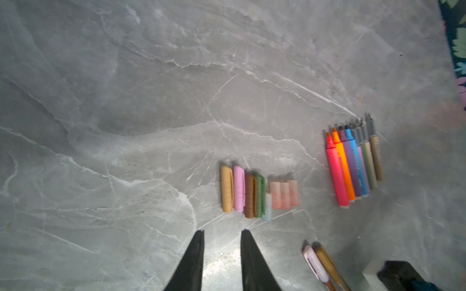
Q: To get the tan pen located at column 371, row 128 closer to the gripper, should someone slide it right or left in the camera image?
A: left
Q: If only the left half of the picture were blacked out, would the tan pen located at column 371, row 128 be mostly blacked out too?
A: no
